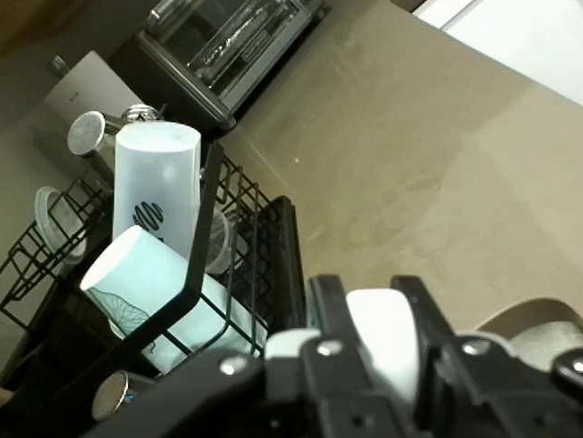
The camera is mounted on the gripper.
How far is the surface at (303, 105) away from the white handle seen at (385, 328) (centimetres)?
~100.4 centimeters
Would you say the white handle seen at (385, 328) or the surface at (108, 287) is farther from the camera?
The surface at (108, 287)
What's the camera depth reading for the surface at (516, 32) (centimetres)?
~129.3 centimeters
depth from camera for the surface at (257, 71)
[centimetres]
~142.1 centimeters
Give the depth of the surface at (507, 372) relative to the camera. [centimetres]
~12.2 centimeters
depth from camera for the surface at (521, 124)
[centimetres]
~54.9 centimeters
